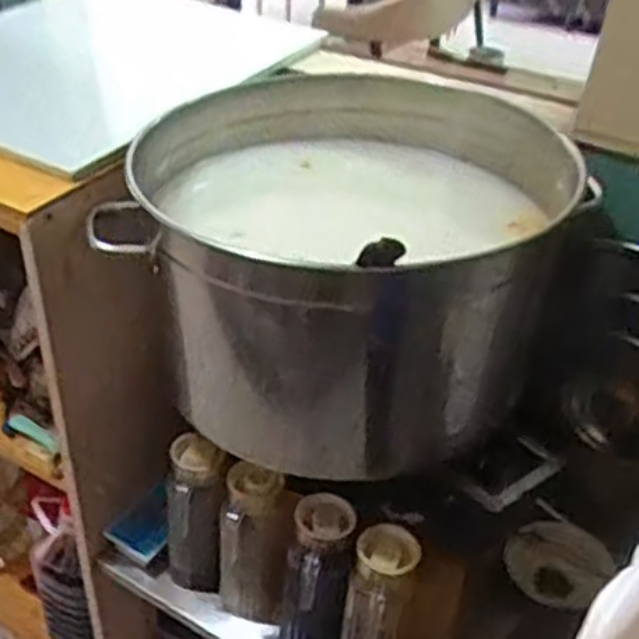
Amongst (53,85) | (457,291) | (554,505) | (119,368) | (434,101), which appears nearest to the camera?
(457,291)

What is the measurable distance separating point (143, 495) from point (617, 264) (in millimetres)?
678

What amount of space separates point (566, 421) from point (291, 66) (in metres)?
0.626

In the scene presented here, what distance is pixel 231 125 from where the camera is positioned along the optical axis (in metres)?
1.204

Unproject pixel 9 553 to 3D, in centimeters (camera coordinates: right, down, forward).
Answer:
(-56.2, 42.3, 153.2)

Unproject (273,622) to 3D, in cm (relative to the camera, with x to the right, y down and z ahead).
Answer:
(-6.2, 41.1, 116.1)

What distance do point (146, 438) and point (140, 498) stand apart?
11.1 cm

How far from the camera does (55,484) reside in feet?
3.916

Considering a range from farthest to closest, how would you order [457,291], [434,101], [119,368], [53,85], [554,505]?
[53,85] > [554,505] > [434,101] > [119,368] > [457,291]

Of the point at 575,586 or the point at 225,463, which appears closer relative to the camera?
the point at 225,463

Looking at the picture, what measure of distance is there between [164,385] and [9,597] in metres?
0.715

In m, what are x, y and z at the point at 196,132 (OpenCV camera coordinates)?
(-0.169, -0.256, 1.196)

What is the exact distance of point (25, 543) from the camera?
1.501m

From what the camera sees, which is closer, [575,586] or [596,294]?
[596,294]

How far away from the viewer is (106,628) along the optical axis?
1357mm

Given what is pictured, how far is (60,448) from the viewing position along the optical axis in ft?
3.695

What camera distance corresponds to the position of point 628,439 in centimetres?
125.0

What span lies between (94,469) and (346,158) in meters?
0.530

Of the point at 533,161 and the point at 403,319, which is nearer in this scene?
the point at 403,319

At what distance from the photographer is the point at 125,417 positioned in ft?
3.589

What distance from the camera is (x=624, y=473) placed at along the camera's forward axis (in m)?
1.295

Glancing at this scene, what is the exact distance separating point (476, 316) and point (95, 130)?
0.881 meters

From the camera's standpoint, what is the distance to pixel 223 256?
84.8 cm
